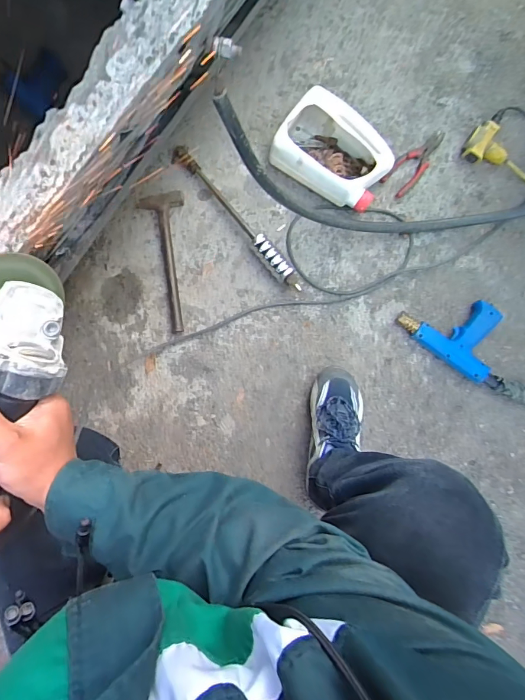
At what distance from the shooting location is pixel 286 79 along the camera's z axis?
0.904m

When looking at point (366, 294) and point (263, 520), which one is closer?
point (263, 520)

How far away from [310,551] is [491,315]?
2.346 feet

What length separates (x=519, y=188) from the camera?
0.903 metres

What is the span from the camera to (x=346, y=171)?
2.806 ft

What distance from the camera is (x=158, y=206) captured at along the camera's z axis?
2.772ft

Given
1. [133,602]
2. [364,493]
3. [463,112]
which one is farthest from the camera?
[463,112]

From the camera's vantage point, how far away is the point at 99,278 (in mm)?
849

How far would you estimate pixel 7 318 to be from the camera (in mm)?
356

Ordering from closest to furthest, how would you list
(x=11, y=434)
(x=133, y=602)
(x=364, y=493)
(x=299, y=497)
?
1. (x=133, y=602)
2. (x=11, y=434)
3. (x=364, y=493)
4. (x=299, y=497)

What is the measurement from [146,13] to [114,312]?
553 millimetres

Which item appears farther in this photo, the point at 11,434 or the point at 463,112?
the point at 463,112

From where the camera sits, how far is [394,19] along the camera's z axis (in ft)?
3.046

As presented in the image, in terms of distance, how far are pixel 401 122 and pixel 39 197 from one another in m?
0.814

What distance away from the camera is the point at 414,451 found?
2.742 feet

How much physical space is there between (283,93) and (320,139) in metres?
0.142

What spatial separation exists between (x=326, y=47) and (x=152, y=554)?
1.050 m

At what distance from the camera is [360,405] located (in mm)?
791

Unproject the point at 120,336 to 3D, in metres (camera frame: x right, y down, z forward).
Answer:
(-0.292, -0.027, 0.839)

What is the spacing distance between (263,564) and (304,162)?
2.400ft

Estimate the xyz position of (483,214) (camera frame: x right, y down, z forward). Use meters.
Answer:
(0.487, -0.299, 0.897)

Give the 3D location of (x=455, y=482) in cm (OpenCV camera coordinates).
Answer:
(17.9, 12.3, 37.8)

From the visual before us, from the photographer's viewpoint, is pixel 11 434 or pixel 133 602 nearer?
pixel 133 602
